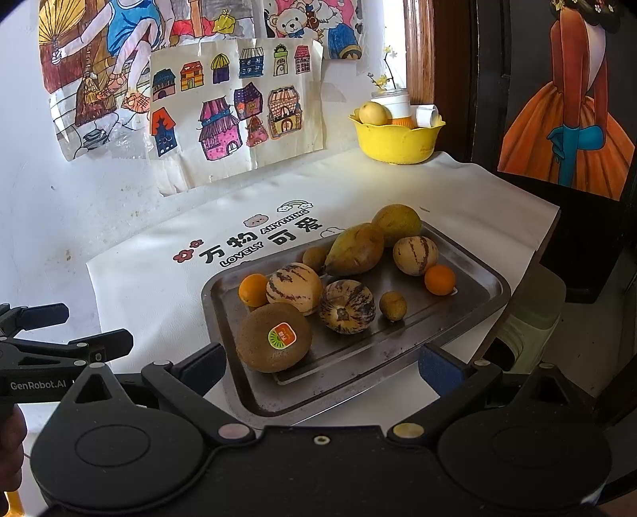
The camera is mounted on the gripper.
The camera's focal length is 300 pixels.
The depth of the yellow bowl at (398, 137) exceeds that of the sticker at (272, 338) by 30.4 cm.
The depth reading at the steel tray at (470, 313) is 27.6 cm.
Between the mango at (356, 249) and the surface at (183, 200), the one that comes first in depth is the mango at (356, 249).
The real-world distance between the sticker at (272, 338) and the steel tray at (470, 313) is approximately 19.7 cm.
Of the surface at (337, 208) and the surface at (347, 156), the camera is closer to the surface at (337, 208).
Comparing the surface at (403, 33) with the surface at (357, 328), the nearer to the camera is the surface at (357, 328).
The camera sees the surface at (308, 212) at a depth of 46.5 cm.
